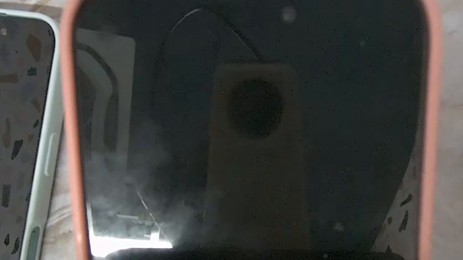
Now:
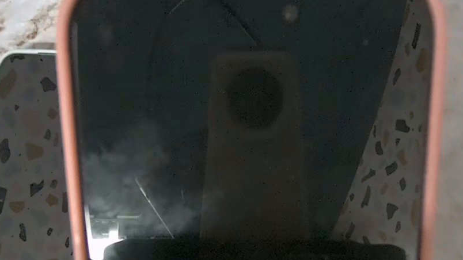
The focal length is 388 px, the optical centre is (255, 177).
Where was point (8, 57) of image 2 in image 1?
out of view
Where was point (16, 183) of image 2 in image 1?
out of view
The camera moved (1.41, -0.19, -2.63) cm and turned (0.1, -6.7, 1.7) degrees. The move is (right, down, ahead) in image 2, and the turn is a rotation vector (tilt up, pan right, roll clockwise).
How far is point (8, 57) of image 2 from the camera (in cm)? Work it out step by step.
Match in image 1: out of view, so can't triangulate
Depth ≈ 21.9 cm
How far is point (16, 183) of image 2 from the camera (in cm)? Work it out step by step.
Match in image 1: out of view, so can't triangulate
Depth ≈ 21.3 cm
